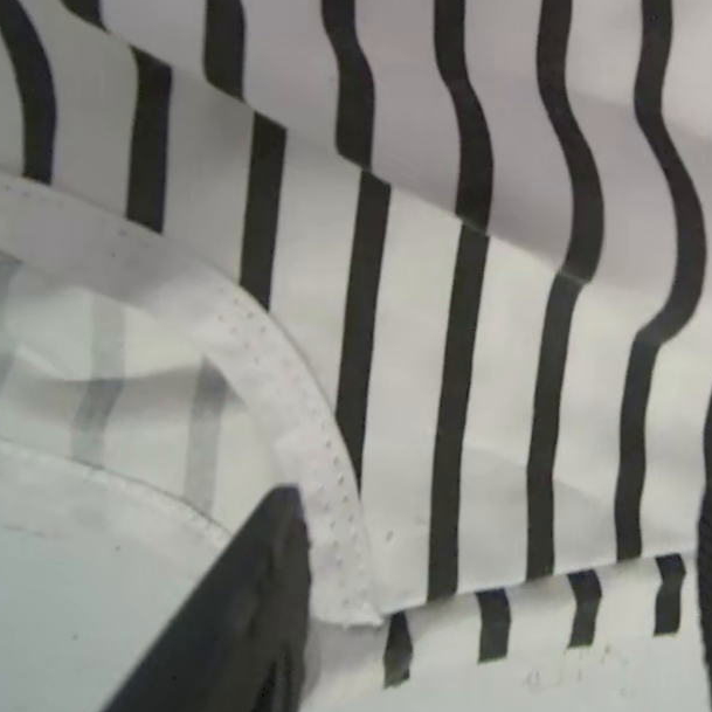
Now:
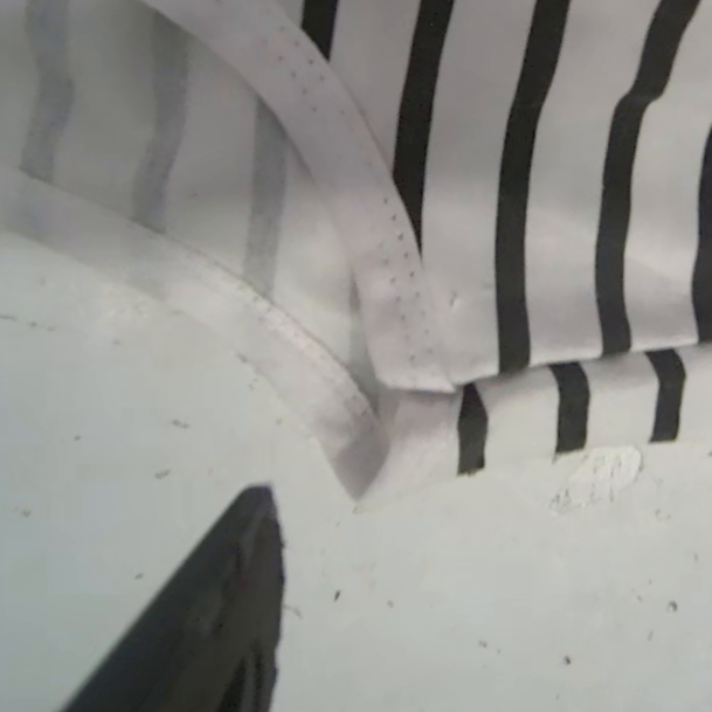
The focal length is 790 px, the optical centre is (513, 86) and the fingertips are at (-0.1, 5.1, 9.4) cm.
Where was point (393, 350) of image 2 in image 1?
[329, 596]
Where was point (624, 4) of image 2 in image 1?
[536, 248]
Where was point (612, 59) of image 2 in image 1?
[531, 296]
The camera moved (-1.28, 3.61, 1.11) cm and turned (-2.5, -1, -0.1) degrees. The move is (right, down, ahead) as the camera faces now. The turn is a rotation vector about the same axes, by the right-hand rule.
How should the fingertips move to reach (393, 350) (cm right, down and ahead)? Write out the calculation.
Same point in image 1: (329, 596)
Lens distortion: small, but non-square pixels can throw off triangulation
Depth ≈ 14.5 cm
Right of the camera ≈ -2.2 cm
Down from the camera ≈ 4.5 cm
From the fingertips = (right, down, depth) - fingertips = (-2.2, 4.5, 14.5) - (-0.1, 5.1, 9.4) = (-2.1, -0.6, 5.1) cm
Would the fingertips close on that exact spot? no
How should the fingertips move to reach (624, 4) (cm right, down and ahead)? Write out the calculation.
Same point in image 1: (536, 248)
Lens distortion: small
Corrected for the turn = (536, 248) rotated by (2.5, 1, 0.1) degrees = (549, 213)
Shift in y = 213 - 4 = 209 px
Pixels from centre = 213 - 86 = 127 px
Depth = (focal length · move down - pixels from centre · move ahead) / shift = (790 · 3.61 - 127 · 1.11) / 209 = (2851.9 - 140.97) / 209 = 2710.93 / 209 = 13.0 cm
Right of the camera = (x - centre x) · depth / focal length = (624 - 513) · 13.0 / 790 = 1.8 cm
Down from the camera = (y - centre y) · depth / focal length = (4 - 86) · 13.0 / 790 = -1.3 cm
From the fingertips = (right, down, depth) - fingertips = (1.8, -1.3, 13.0) - (-0.1, 5.1, 9.4) = (1.9, -6.4, 3.6) cm
Would the fingertips close on that exact spot? no
